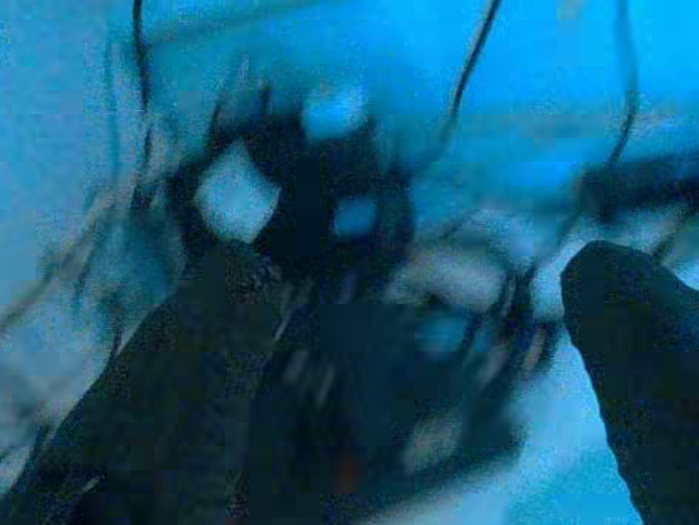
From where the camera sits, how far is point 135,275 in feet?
1.574

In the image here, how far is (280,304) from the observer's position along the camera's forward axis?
0.107m

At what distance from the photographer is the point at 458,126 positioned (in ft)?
1.577

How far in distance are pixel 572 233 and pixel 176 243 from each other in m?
0.294

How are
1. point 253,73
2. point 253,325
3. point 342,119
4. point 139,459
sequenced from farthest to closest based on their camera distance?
point 253,73 > point 342,119 > point 253,325 > point 139,459

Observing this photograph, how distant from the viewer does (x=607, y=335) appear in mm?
90

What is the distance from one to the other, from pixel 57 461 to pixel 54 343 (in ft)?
1.264

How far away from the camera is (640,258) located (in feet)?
0.295

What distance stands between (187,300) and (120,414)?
2.2cm

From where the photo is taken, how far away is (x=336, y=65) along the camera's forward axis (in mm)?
490

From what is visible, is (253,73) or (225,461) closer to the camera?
(225,461)

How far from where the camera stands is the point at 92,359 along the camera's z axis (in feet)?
1.405

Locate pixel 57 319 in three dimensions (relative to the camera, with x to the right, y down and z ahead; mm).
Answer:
(-199, 39, 418)

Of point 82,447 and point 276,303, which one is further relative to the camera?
point 276,303

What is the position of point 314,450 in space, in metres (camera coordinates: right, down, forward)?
(-0.014, 0.077, 0.252)

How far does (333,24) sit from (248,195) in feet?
0.595

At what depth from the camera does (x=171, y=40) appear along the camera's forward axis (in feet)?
1.720

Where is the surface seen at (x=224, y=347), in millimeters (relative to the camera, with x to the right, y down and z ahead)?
(-16, 11, 80)

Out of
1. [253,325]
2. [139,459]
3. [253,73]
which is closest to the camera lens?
[139,459]

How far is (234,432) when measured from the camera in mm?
83

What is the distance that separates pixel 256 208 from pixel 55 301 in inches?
6.20

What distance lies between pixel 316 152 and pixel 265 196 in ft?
0.158

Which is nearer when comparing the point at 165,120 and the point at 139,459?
the point at 139,459
